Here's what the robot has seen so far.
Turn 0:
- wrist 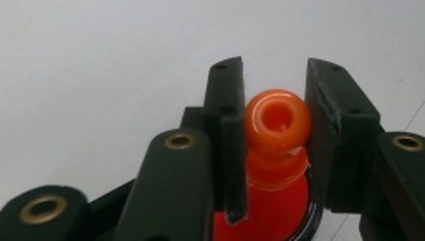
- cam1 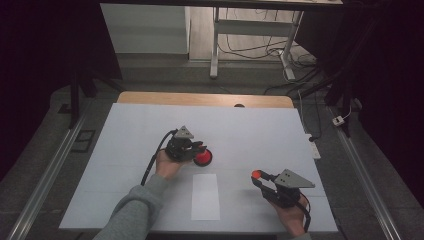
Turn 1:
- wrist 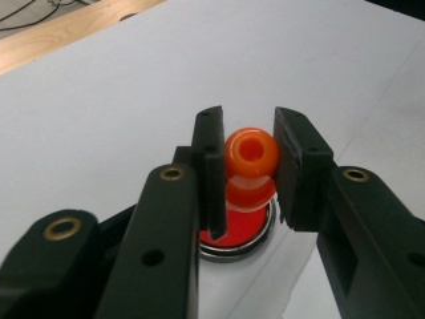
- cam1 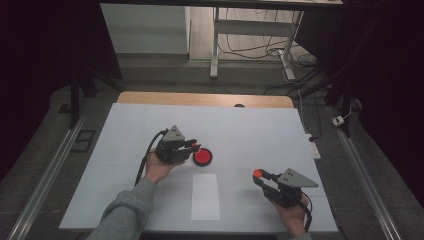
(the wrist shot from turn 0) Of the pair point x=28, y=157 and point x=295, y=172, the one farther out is point x=28, y=157.
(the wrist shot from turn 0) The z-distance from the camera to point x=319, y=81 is 0.092 meters.
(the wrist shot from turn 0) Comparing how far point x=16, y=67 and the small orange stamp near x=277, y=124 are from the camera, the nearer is the small orange stamp near x=277, y=124.
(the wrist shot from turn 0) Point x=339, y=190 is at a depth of 0.084 meters.
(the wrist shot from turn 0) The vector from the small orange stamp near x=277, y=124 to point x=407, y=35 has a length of 0.169 meters.
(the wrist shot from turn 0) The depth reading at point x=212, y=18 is 0.220 meters.
